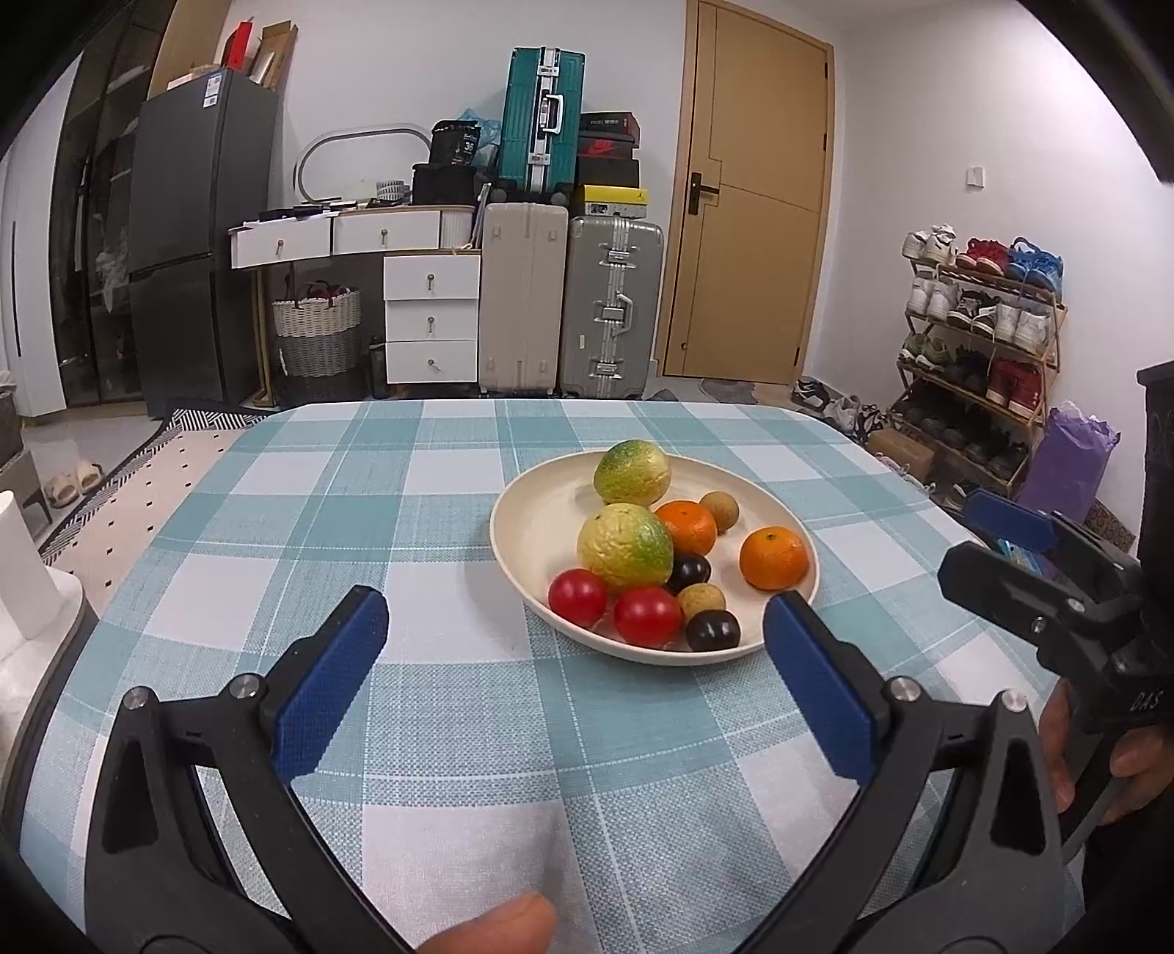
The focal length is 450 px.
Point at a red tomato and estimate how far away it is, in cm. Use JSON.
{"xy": [646, 614], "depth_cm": 20.6}
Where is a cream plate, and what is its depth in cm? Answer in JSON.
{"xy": [536, 518], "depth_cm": 30.8}
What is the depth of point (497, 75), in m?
1.38
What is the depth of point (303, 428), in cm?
40.6
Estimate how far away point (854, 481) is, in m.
0.43
